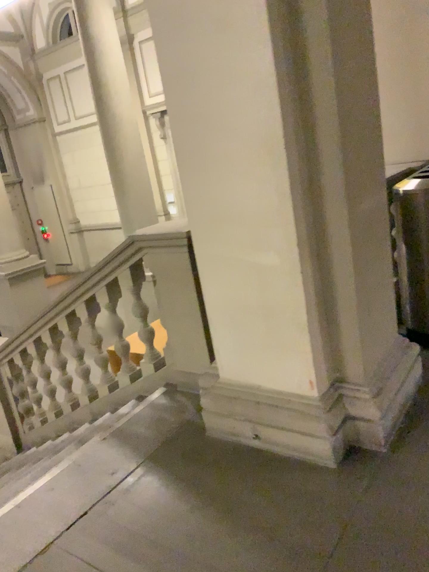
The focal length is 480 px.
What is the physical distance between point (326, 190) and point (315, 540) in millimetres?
1329

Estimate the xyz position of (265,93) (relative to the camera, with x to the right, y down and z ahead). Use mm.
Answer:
(198, -701, 1799)

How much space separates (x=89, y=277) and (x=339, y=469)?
2042 millimetres

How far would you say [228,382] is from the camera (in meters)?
2.39

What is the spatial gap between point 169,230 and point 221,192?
2.20 ft

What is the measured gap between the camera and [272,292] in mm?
2062

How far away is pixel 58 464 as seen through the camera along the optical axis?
245cm

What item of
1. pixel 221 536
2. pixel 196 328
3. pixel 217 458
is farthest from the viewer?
pixel 196 328

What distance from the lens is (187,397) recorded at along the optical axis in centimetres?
287

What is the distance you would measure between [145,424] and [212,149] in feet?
5.01

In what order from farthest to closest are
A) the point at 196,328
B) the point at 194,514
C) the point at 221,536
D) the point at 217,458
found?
the point at 196,328, the point at 217,458, the point at 194,514, the point at 221,536

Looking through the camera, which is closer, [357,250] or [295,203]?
[295,203]

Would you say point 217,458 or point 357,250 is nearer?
point 357,250

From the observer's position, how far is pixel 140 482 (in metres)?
2.17

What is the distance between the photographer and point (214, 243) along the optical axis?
216cm

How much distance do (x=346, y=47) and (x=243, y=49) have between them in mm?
423

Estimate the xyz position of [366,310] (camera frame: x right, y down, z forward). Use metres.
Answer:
(0.67, 0.14, 2.09)

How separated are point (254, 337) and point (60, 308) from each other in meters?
1.94

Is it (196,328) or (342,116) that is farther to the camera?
(196,328)

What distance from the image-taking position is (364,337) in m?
2.09

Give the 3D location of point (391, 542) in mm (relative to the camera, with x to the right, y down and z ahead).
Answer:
(608, 902, 1634)

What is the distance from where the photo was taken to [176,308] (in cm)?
283

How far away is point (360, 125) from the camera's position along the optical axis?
202 centimetres
